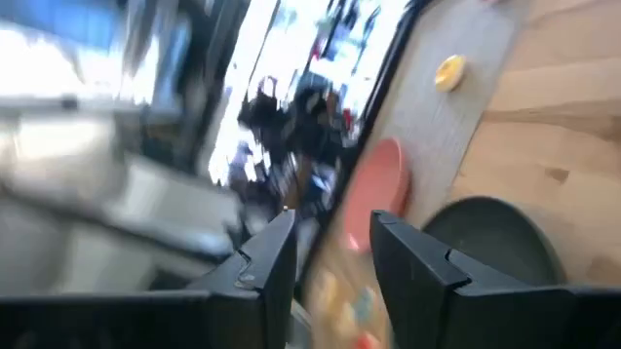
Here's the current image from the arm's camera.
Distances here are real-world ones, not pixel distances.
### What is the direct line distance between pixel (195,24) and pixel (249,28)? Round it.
~2 ft

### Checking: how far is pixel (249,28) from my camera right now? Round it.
~8 ft

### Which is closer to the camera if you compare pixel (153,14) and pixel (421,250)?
pixel (421,250)

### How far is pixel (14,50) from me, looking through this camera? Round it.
~7 ft

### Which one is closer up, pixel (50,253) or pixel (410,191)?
pixel (410,191)

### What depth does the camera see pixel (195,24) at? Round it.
~9 ft

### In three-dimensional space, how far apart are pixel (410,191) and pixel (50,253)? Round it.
~8 ft

